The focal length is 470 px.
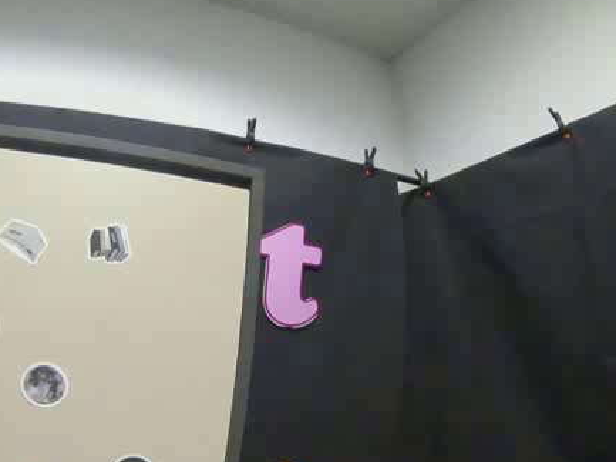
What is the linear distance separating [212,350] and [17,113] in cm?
80.3

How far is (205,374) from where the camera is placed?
0.42m

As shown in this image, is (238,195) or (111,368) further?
(238,195)

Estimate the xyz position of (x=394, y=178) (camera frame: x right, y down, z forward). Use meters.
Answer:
(0.249, -0.170, 1.299)

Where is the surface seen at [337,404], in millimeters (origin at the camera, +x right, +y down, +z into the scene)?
(83, 420, 949)

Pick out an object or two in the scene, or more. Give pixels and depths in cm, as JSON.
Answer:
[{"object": "shoe cabinet", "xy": [81, 391], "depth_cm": 35.4}]

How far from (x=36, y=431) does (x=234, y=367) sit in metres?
0.20

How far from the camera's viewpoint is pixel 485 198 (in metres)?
1.16

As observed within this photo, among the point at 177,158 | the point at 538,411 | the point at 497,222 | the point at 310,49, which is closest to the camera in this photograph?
the point at 177,158

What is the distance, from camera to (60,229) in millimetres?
388

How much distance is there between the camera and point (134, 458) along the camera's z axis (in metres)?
0.36

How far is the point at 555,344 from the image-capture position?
2.869 ft

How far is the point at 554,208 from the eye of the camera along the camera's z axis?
0.99m

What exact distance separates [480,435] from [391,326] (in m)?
0.37

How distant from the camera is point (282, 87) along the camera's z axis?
6.233 feet

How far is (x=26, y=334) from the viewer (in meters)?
0.34

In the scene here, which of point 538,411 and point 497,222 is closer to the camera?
point 538,411

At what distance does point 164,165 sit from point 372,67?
2094 mm
